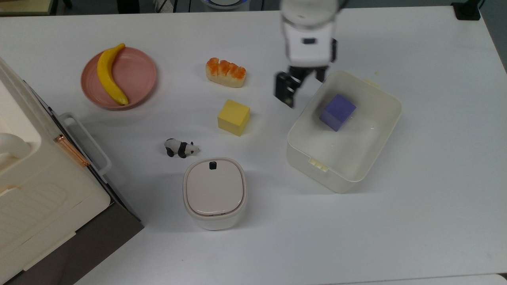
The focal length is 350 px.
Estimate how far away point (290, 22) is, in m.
0.541
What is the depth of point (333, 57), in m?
0.701
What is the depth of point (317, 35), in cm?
53.7
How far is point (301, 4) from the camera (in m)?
0.503
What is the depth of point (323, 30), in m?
0.537
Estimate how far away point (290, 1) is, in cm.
51.4
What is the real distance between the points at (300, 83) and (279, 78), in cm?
4.9
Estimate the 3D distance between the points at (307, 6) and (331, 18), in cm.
5.2
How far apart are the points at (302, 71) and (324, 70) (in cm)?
8.9
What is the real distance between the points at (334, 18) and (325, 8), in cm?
3.3
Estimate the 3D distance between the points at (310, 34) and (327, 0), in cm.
6.1
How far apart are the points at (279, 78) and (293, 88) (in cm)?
4.7
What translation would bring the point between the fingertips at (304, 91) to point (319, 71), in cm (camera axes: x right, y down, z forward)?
2.9, -4.0, -1.0
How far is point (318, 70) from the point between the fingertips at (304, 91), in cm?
5.1
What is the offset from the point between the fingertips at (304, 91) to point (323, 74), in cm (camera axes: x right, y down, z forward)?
3.7, -3.3, -1.6
